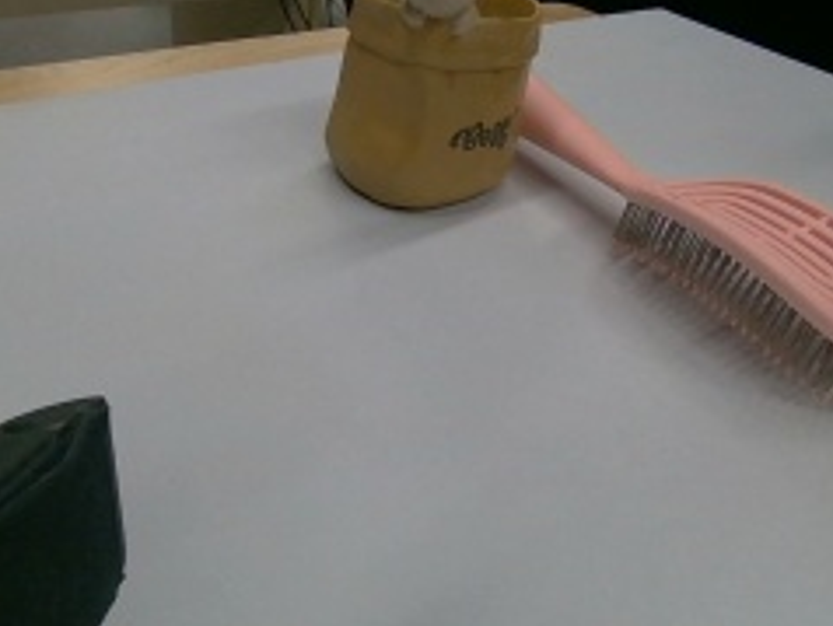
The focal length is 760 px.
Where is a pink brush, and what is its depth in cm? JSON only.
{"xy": [782, 264], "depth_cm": 25.6}
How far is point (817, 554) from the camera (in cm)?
20.7
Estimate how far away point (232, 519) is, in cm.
19.0
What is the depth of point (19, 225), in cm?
27.6
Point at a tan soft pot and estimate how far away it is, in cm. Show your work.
Pixel: (421, 127)
Endpoints: (407, 208), (445, 23)
Size in pixels = sqrt((445 - 407)^2 + (208 - 23)^2) = 189 px
Actual size ≈ 7.2 cm
Depth = focal length * actual size / size in pixels = 760 * 7.2 / 189 = 29.0 cm
